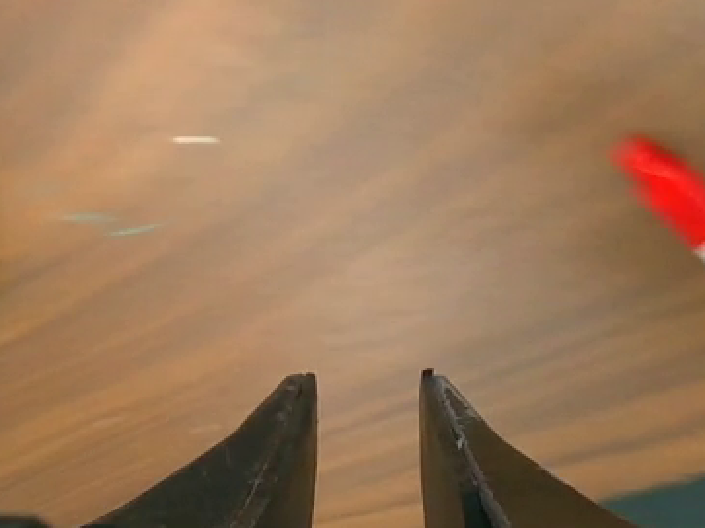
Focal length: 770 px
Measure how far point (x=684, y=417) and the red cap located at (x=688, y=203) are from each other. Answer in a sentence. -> Going straight from point (x=684, y=417) to the red cap located at (x=688, y=203) covers 6.7 cm.
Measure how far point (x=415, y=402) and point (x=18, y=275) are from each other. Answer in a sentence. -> Going straight from point (x=415, y=402) to point (x=18, y=275) covers 16.4 cm.
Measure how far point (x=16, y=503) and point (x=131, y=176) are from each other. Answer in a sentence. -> Going straight from point (x=16, y=503) to point (x=131, y=176) covers 18.7 cm.
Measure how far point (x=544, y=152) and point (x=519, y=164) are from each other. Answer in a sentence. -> Going straight from point (x=544, y=152) to point (x=519, y=164) covers 0.8 cm.
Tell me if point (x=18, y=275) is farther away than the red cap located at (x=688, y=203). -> Yes.
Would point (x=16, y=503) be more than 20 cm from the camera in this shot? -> Yes.
